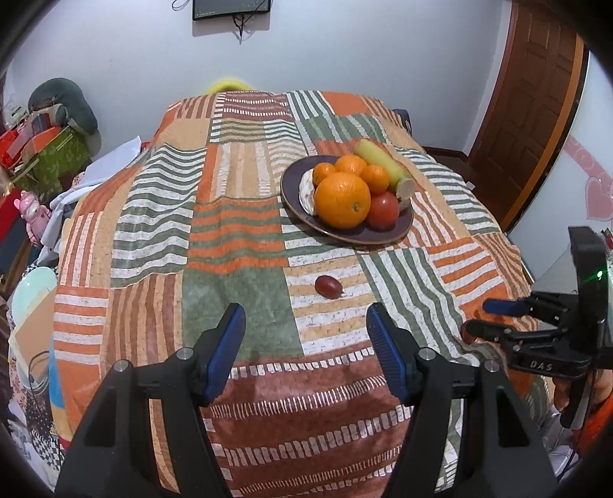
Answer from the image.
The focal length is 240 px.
Would you say the bed at 237,245 is behind the point at 463,129, depth-wise, from the camera's view? (Y/N) -> N.
Would you say the point at 439,326 is behind the plate at 398,234, depth-wise, from the camera's view? (Y/N) -> N.
Would you say the point at 354,395 is behind the point at 114,223, depth-wise, from the camera's view? (Y/N) -> N.
Would you say the point at 177,97 is behind the point at 344,321, depth-wise, from the camera's view? (Y/N) -> Y.
